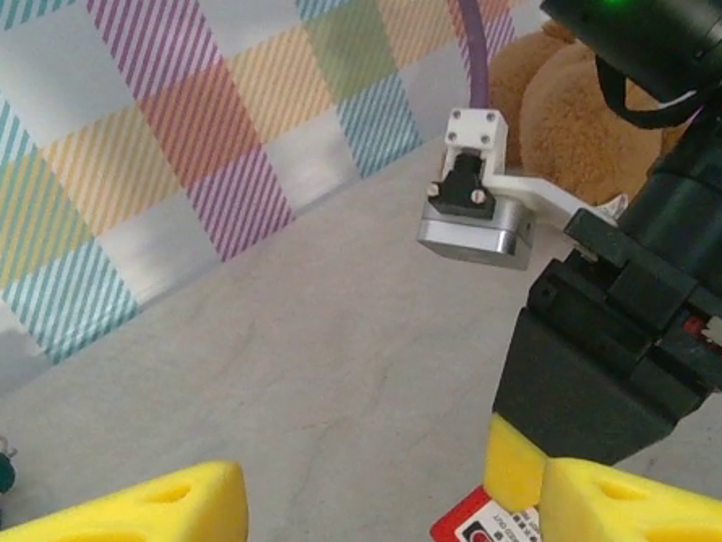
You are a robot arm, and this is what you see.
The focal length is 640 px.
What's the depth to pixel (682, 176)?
Approximately 0.205m.
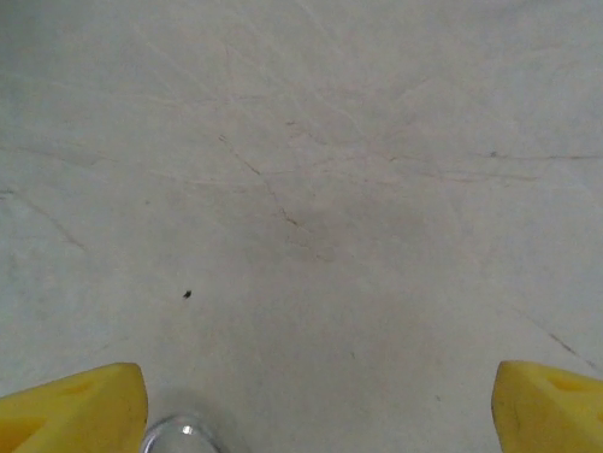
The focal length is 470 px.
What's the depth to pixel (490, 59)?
Approximately 0.145m.
